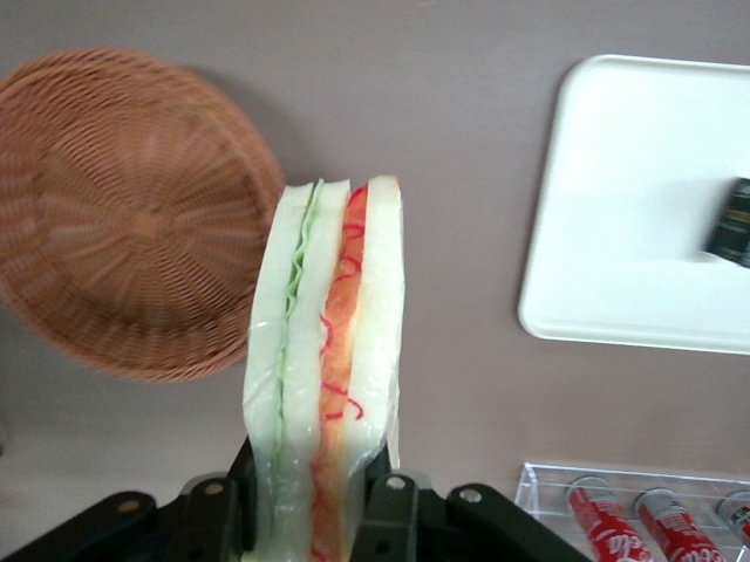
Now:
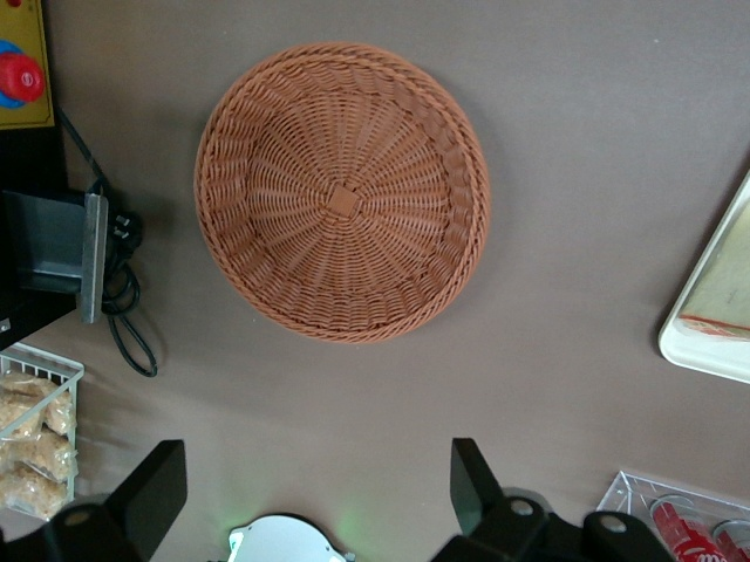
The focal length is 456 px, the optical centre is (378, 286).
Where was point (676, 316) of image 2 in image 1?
[530, 287]
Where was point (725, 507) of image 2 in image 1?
[639, 478]
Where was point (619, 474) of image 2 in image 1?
[524, 467]
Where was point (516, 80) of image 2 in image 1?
[297, 66]
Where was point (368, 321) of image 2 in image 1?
[204, 350]
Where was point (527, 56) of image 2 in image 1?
[302, 39]
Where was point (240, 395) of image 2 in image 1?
[106, 458]
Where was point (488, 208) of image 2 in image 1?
hidden
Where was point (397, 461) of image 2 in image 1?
hidden
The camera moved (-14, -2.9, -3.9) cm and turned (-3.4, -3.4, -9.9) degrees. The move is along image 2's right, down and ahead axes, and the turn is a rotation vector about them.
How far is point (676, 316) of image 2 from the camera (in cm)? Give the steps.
Match in image 1: (530, 287)
Lens distortion: small
Corrected for the turn = (530, 287) rotated by (3.4, 3.4, 9.9) degrees = (560, 289)
Disparity in x = 560 - 676 = -116 px
Pixels from centre = 560 - 378 = 182 px
Depth = (focal length · move right - pixels from centre · move ahead) / disparity = (456 · (-14) - 182 · (-3.9)) / (-116) = (-6384 - (-709.8)) / (-116) = -5674.2 / (-116) = 48.9 cm
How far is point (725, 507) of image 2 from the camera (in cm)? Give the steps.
Match in image 1: (639, 478)
Lens distortion: small
Corrected for the turn = (639, 478) rotated by (3.4, 3.4, 9.9) degrees = (633, 497)
Disparity in x = 633 - 725 = -92 px
Pixels from centre = 633 - 378 = 255 px
Depth = (focal length · move right - pixels from centre · move ahead) / disparity = (456 · (-14) - 255 · (-3.9)) / (-92) = (-6384 - (-994.5)) / (-92) = -5389.5 / (-92) = 58.6 cm
